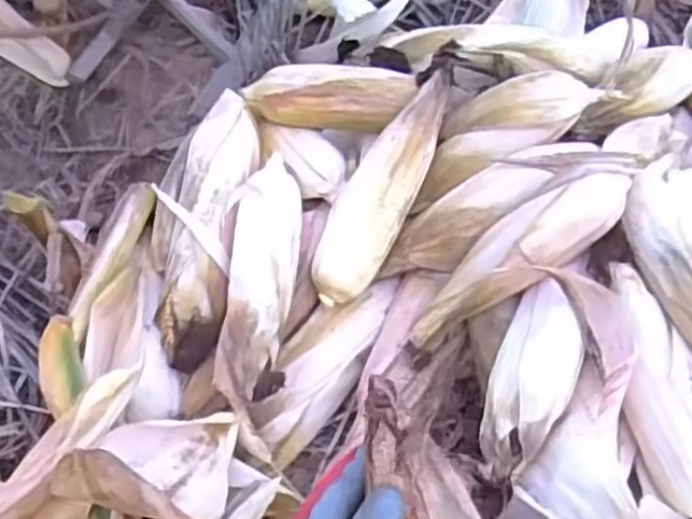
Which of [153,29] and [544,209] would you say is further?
[153,29]

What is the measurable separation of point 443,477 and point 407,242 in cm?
40.1

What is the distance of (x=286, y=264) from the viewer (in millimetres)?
713

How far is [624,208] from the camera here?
2.202 feet

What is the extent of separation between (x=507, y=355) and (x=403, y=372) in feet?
0.328

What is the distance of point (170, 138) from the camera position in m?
0.944

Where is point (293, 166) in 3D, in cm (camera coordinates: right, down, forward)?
(-5.2, -9.2, 79.8)

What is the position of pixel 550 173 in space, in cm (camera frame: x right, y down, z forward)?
(17.8, -7.5, 69.8)

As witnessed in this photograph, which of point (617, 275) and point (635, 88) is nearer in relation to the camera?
point (617, 275)

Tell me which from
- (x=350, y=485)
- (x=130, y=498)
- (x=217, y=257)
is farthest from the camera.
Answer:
(x=217, y=257)

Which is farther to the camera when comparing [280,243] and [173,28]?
[173,28]

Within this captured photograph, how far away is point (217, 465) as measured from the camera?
670mm

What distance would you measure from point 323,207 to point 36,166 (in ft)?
1.231

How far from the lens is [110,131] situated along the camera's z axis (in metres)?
0.966

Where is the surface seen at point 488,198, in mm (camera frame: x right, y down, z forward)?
(127, -54, 715)

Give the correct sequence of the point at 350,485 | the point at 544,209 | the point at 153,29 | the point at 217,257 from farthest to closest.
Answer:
the point at 153,29 → the point at 217,257 → the point at 544,209 → the point at 350,485

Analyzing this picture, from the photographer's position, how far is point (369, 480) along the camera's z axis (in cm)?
36.4

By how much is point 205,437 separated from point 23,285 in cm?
26.3

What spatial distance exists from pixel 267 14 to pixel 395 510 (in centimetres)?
68.0

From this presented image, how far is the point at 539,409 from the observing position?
62.1cm

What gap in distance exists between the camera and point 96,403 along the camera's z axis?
65.3 centimetres

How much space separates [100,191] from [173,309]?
0.213 meters

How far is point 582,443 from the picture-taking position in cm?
60.8
